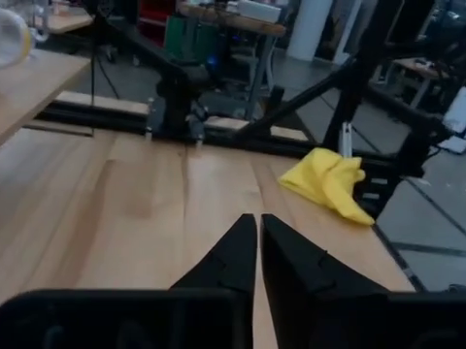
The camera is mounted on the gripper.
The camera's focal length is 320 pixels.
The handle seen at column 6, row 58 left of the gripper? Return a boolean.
true
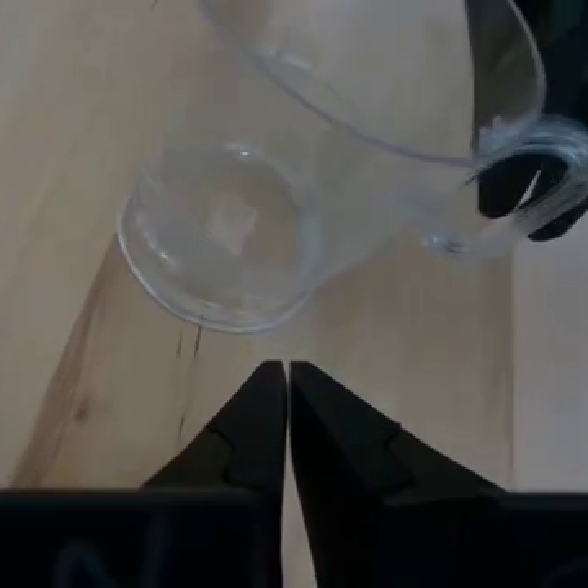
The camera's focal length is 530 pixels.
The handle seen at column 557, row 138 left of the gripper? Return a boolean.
false
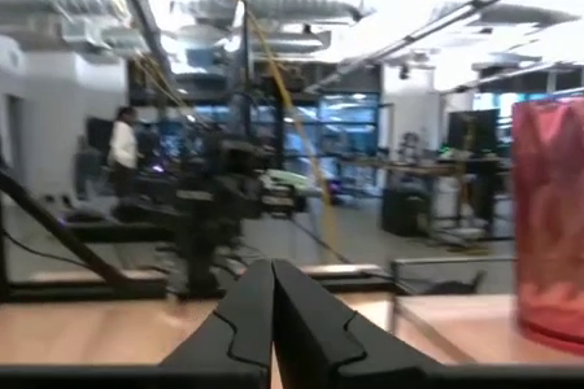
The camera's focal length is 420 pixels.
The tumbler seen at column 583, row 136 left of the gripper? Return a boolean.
false
